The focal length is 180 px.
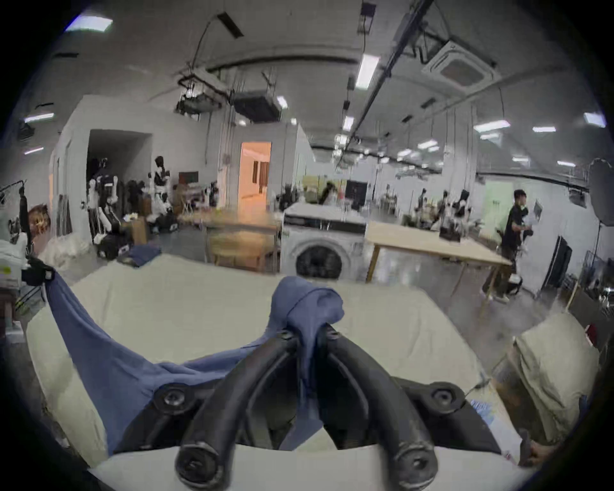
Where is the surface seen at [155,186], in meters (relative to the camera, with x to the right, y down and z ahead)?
(-2.997, -1.171, 2.654)

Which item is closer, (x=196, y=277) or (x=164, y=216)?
(x=196, y=277)

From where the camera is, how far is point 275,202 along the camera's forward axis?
2654 mm

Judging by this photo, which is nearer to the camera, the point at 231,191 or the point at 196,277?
the point at 196,277

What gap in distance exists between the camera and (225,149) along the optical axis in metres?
5.21

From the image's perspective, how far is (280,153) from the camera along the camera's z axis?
558.9 cm

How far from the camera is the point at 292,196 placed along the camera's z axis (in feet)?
8.61

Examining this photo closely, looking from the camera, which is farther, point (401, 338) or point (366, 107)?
point (366, 107)

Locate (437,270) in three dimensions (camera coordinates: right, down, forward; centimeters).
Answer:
(229.4, 44.5, 265.4)

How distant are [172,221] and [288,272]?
10.283 ft

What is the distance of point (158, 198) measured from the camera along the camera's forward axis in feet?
9.16

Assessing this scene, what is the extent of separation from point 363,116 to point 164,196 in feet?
20.97

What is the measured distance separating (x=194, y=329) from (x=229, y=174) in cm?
650.4

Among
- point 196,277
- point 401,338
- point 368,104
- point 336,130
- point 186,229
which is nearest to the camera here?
point 401,338

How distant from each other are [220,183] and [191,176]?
1.14 meters

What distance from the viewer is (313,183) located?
24.512ft

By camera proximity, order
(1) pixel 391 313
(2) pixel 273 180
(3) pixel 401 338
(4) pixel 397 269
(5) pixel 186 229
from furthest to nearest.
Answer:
(2) pixel 273 180 → (5) pixel 186 229 → (4) pixel 397 269 → (1) pixel 391 313 → (3) pixel 401 338

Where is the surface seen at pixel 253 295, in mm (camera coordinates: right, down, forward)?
(-240, 224, 774)

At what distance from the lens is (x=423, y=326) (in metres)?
0.63

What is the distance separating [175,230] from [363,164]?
7231 millimetres

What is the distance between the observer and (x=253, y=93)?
11.925 feet

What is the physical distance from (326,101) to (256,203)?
17.983 feet

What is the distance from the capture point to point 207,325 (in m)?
0.55
